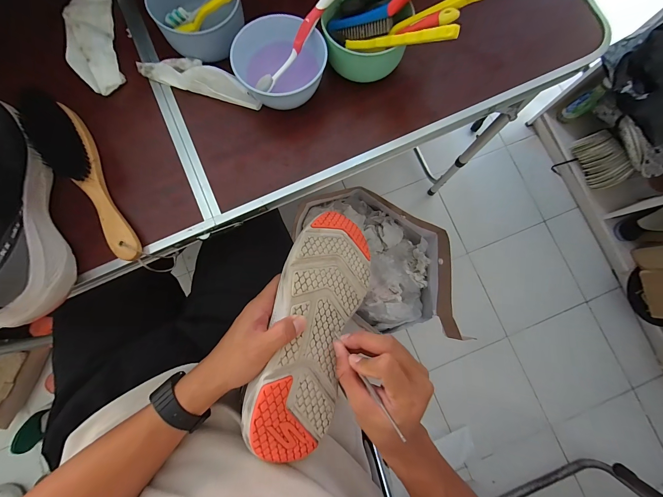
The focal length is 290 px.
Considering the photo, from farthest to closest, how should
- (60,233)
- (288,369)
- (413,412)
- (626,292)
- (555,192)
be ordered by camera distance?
(555,192), (626,292), (60,233), (288,369), (413,412)

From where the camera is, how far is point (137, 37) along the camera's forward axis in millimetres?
393

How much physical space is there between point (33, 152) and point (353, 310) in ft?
1.413

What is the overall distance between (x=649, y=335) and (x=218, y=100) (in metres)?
1.301

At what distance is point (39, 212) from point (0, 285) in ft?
0.350

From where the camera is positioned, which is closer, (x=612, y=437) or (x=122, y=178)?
(x=122, y=178)

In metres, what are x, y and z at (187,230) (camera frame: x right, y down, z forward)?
(-0.177, -0.023, 0.352)

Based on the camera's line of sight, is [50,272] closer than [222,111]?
Yes

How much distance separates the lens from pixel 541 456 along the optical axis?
0.850m

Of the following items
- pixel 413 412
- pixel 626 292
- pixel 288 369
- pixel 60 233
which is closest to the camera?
pixel 413 412

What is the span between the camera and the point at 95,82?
1.214 feet

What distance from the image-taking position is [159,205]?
0.362 m

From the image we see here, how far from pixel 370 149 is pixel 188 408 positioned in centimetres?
35.0

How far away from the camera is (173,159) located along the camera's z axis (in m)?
0.367

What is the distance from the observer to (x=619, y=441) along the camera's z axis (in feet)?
2.933

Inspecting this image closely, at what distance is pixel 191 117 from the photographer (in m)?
0.378

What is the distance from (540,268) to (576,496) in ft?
2.267

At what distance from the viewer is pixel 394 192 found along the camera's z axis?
102.7 cm

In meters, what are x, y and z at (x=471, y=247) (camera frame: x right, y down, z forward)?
(0.467, -0.004, 0.952)

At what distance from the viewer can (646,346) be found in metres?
0.885

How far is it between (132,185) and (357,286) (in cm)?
31.5

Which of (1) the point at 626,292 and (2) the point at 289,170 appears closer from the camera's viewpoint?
(2) the point at 289,170

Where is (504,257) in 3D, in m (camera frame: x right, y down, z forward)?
(0.553, 0.030, 0.917)
